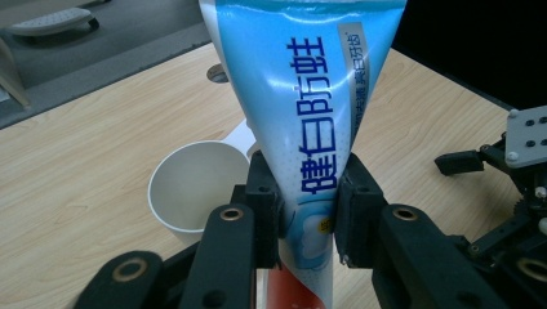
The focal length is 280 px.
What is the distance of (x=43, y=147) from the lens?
0.35m

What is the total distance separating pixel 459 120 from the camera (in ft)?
1.18

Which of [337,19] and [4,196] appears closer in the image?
[337,19]

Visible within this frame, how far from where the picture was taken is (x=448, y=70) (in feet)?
4.09

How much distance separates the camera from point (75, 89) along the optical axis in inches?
54.59

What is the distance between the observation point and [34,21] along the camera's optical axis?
60.77 inches

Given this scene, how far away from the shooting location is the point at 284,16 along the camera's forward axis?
7.8 centimetres

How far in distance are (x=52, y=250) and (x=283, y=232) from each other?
293 millimetres

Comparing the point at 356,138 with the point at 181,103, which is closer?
the point at 356,138

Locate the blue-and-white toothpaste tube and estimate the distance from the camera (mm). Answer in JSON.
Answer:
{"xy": [303, 97], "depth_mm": 79}

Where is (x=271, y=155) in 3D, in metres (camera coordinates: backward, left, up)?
(-0.084, 0.001, 0.000)

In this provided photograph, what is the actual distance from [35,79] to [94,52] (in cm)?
32.2

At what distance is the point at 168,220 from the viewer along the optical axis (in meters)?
0.21

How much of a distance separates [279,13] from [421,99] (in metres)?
0.37

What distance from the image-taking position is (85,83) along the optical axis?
4.635 ft

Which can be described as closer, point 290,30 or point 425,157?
point 290,30

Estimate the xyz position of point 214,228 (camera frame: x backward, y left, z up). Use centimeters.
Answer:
(-6.5, 1.4, -1.7)

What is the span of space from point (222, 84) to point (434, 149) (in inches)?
11.74

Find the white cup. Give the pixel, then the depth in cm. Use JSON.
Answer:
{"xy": [195, 187], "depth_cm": 24.2}
